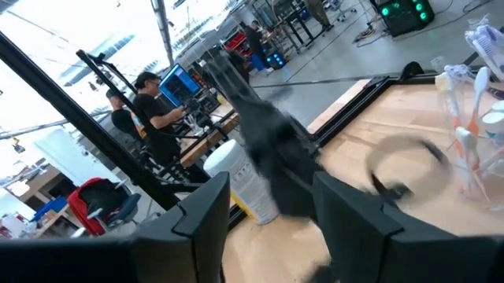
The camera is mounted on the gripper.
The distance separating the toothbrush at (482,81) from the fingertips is 38 centimeters.
